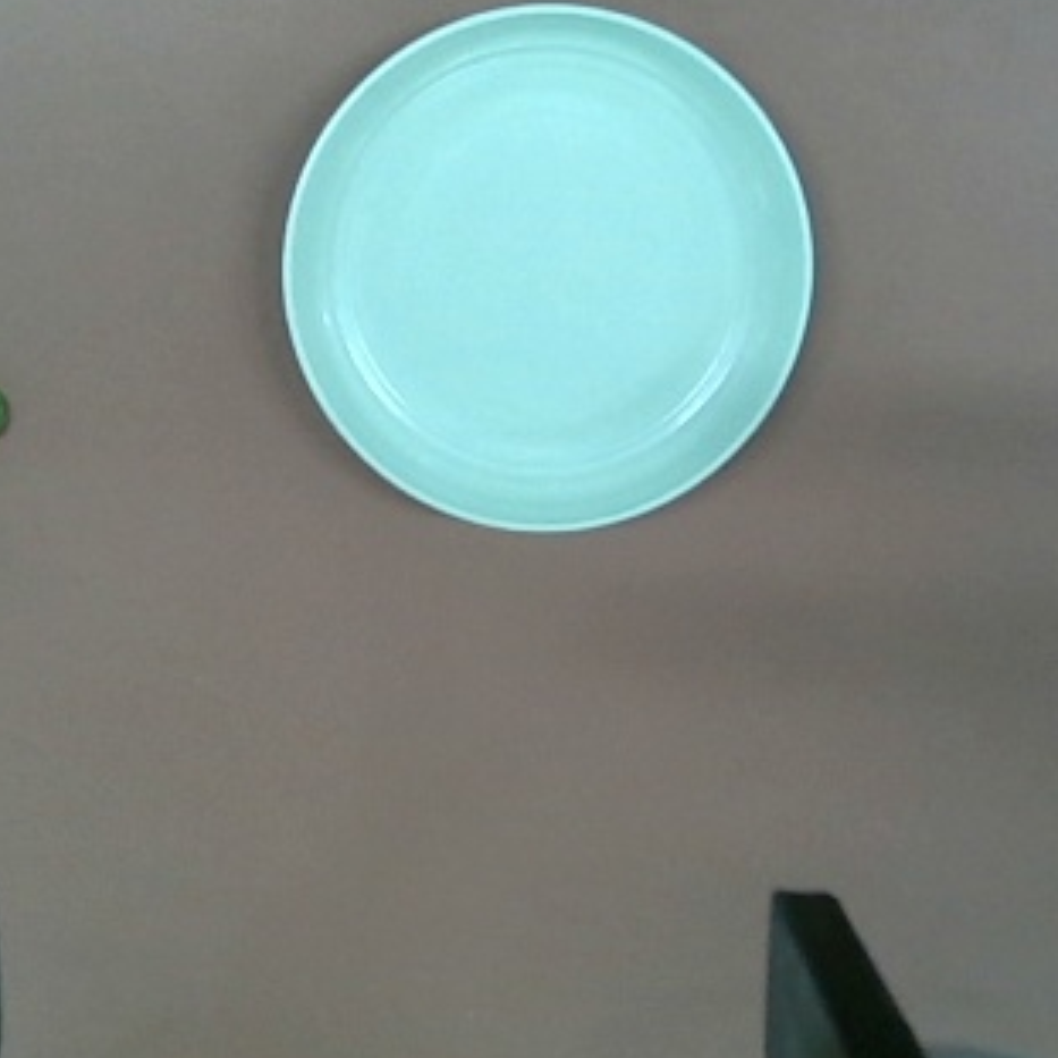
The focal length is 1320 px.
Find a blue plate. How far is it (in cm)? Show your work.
Pixel: (552, 239)
Edge pixels: (284, 267), (811, 267)
Apparent size = 811 − 284 = 527 px
Physical size ≈ 19.9 cm
Distance from the camera = focal length × physical size / apparent size = 1320 × 19.9 / 527 = 49.8 cm
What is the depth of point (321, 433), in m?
0.538
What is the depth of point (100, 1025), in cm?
61.5
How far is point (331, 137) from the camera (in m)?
0.484
